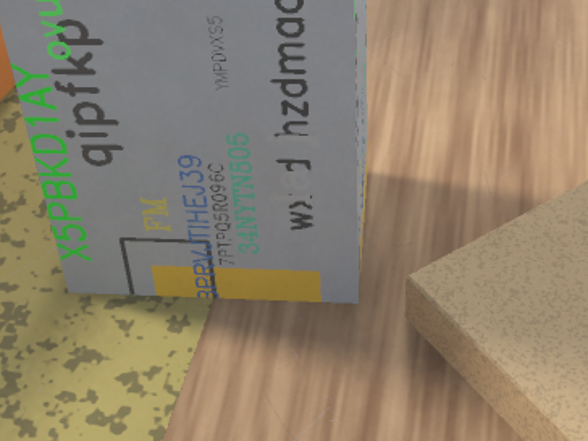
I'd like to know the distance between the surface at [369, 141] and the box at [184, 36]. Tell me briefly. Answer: distance from the surface at [369, 141] to the box at [184, 36] is roughly 14.3 centimetres
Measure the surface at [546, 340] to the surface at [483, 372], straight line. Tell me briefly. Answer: The surface at [546, 340] and the surface at [483, 372] sit about 2.1 centimetres from each other.
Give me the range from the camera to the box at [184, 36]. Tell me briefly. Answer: The estimated depth of the box at [184, 36] from the camera is 34.0 centimetres.
